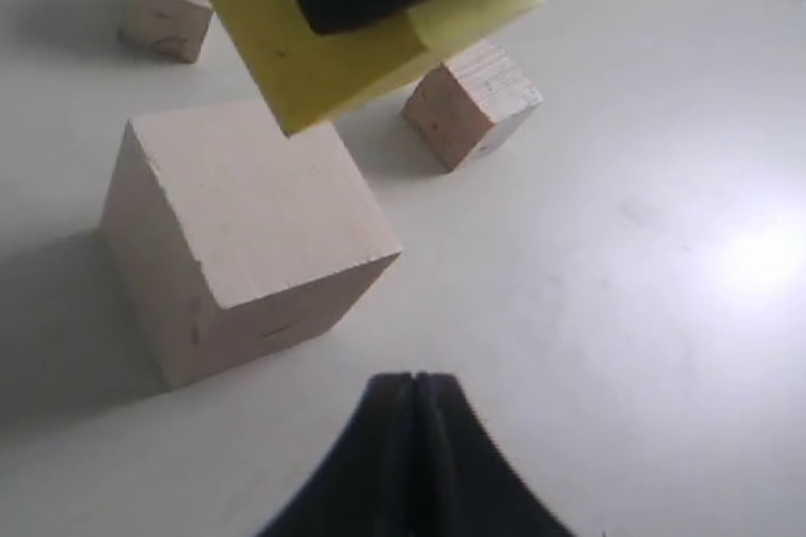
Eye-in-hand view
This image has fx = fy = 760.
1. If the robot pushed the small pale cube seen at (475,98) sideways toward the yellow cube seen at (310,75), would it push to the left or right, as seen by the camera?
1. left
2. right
1. left
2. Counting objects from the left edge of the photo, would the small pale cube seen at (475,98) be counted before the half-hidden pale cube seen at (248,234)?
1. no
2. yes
1. no
